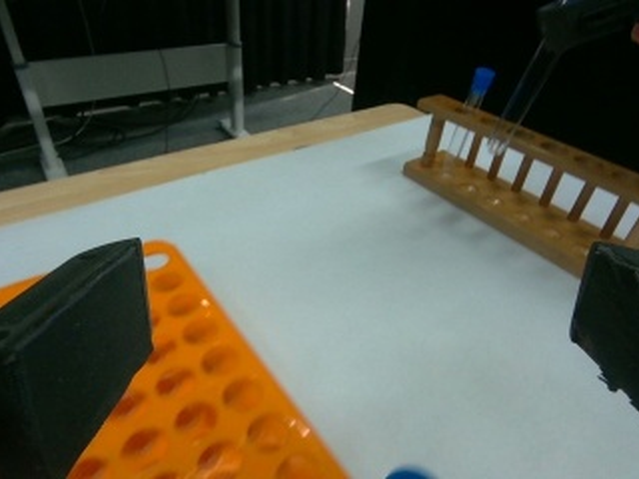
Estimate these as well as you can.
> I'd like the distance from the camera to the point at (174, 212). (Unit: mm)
393 millimeters
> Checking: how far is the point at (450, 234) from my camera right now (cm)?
39.7 centimeters
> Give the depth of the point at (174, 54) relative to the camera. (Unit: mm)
1668 millimeters
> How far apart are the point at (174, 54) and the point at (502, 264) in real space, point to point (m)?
1.656 meters
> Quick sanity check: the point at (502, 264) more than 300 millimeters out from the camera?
yes
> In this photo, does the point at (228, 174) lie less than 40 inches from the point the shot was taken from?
yes
